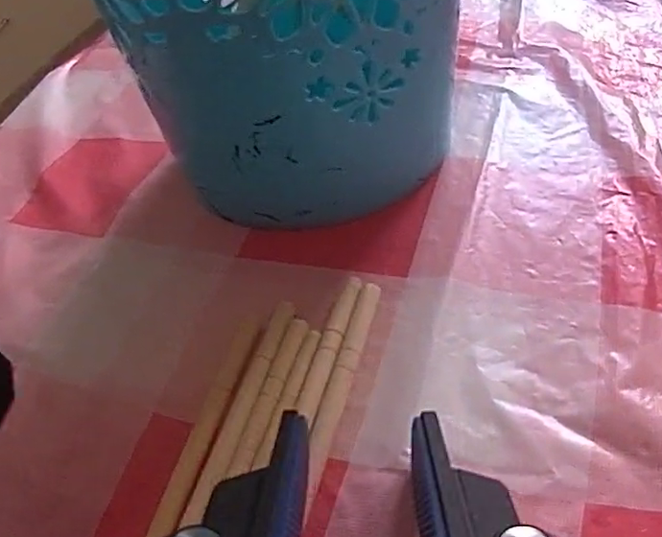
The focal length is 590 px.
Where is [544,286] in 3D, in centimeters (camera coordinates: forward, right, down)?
(15.5, 5.9, 0.5)

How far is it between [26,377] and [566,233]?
170 mm

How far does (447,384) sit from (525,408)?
0.066 feet

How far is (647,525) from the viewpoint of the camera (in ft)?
0.346

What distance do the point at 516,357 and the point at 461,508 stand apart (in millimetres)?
61

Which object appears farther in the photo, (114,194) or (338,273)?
(114,194)

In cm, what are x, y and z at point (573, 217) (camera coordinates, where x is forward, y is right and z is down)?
(17.0, 7.4, -1.6)

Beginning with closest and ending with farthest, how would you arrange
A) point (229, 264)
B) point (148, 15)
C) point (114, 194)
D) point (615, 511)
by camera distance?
point (615, 511) → point (148, 15) → point (229, 264) → point (114, 194)

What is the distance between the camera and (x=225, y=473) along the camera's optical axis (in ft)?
0.432

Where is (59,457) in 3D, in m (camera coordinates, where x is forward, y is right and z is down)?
(0.142, -0.074, 0.051)

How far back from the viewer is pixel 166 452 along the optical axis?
0.139 meters

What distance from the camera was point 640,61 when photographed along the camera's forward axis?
223mm

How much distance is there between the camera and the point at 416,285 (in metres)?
0.162

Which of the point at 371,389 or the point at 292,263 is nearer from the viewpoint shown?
the point at 371,389

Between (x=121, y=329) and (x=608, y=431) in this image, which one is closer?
(x=608, y=431)

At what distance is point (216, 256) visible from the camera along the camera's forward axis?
0.603 feet

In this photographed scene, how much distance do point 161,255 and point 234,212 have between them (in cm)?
2.8

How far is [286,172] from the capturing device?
0.167 m

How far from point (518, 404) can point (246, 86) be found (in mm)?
103

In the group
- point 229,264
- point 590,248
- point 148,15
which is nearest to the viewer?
point 148,15

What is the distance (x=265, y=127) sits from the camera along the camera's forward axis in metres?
0.154

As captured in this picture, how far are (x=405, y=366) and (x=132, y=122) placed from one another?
0.175 meters

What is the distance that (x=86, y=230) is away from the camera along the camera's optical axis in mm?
204
